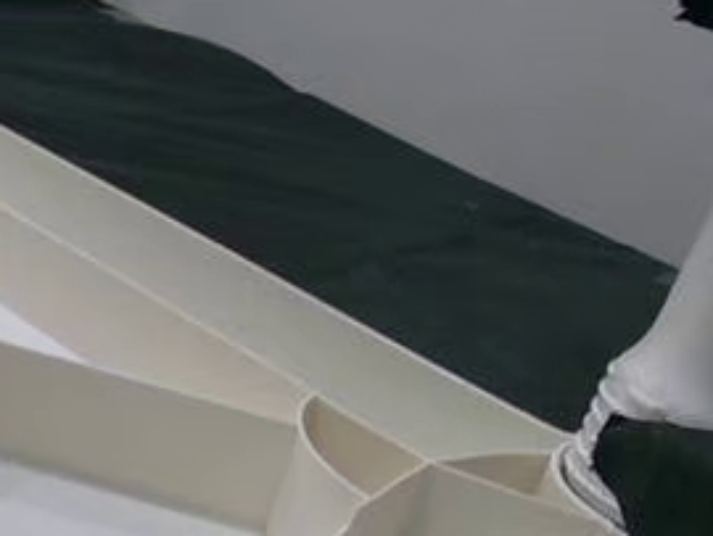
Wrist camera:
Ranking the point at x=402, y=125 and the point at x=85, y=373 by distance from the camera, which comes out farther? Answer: the point at x=402, y=125
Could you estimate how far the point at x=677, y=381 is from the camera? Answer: 30.1 centimeters
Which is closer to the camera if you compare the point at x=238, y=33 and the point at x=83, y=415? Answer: the point at x=83, y=415
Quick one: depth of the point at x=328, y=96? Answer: 76.3 centimeters
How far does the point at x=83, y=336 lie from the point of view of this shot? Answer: 32.6 centimeters
